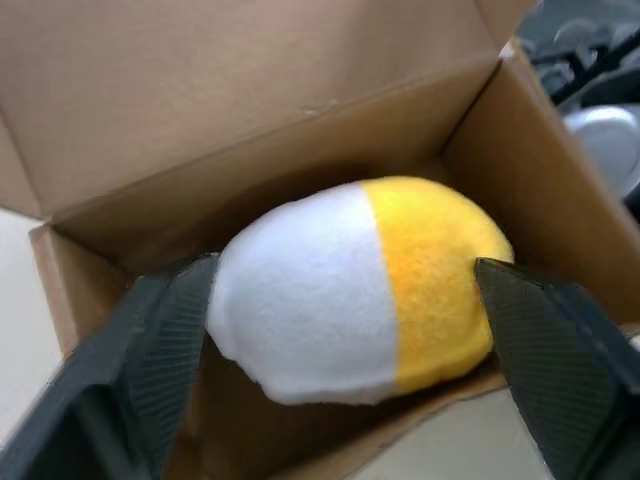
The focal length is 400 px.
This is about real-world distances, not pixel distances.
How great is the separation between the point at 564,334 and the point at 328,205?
6.6 cm

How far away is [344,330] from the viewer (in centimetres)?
10.1

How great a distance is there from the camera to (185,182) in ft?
0.354

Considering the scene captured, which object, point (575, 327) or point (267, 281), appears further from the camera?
point (267, 281)

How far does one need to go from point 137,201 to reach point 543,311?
100mm

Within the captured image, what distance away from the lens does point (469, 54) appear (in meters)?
0.111

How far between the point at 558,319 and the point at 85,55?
13.0 centimetres

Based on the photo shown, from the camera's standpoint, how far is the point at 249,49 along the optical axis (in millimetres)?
110

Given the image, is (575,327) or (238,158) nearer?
(575,327)

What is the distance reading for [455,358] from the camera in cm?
10.5

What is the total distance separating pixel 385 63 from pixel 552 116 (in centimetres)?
5.0

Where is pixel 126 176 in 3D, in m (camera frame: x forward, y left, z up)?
(0.100, 0.049, 0.017)

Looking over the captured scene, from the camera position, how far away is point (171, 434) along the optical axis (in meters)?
0.071

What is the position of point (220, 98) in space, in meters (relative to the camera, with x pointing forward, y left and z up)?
(0.106, 0.027, 0.039)

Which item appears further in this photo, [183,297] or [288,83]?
[288,83]

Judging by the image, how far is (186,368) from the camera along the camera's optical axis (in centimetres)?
7.7

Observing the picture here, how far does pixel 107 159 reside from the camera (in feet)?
0.332

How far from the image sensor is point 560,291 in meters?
0.071

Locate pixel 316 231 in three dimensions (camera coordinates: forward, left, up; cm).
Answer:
(10.8, 0.1, 0.3)

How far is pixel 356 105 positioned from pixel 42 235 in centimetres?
8.7

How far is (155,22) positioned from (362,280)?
92 millimetres
